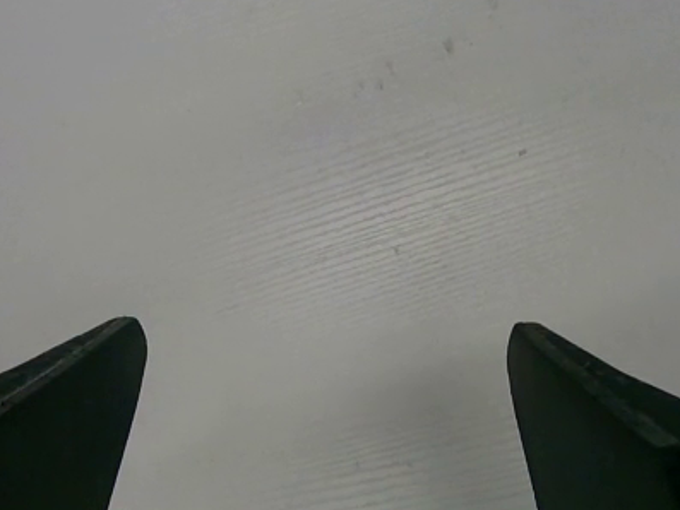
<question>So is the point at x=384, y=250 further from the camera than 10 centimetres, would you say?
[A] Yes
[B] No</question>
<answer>A</answer>
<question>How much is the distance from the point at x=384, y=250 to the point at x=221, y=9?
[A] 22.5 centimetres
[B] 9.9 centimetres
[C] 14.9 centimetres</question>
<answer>C</answer>
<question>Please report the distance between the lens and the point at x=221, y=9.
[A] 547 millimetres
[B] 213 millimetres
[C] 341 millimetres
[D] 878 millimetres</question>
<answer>C</answer>
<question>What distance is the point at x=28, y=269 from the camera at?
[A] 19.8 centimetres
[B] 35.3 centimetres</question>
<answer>B</answer>
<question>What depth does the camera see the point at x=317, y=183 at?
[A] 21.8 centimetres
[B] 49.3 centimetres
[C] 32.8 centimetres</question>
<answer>C</answer>
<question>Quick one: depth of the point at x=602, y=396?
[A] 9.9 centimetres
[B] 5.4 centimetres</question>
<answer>A</answer>
